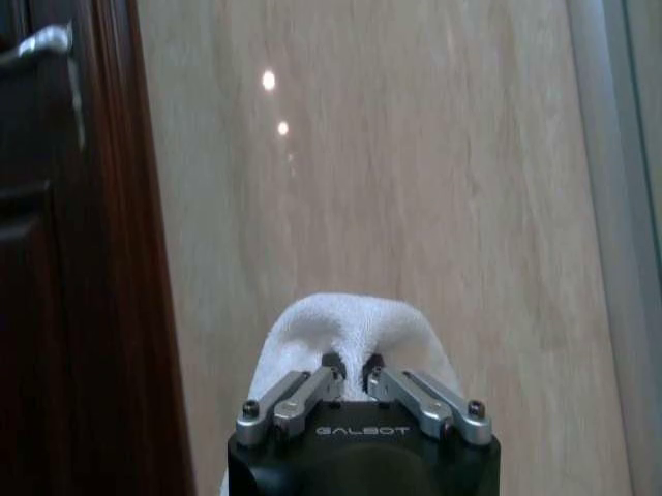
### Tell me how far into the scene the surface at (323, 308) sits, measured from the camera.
about 21.2 centimeters

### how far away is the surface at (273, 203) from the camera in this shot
about 48.5 centimeters

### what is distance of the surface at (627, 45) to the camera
about 45.2 centimeters

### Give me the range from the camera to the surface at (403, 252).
about 48.7 centimeters

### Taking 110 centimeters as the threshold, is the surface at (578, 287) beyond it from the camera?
no

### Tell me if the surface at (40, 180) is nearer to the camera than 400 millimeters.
no

